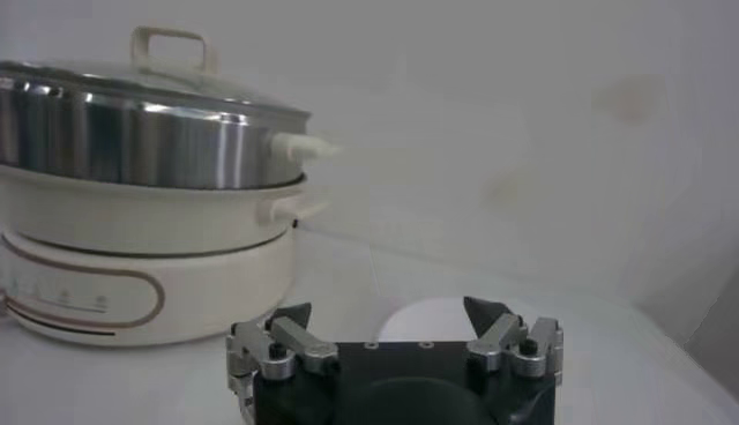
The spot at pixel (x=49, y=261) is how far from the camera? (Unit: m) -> 0.291 m.
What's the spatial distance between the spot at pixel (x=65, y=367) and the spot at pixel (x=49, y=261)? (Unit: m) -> 0.089 m.
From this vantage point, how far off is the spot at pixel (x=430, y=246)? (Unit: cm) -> 68.7 cm.
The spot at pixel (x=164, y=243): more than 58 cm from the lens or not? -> No.
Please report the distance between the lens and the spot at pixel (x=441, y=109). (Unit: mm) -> 634 mm.
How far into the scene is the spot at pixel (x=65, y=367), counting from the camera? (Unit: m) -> 0.305 m.
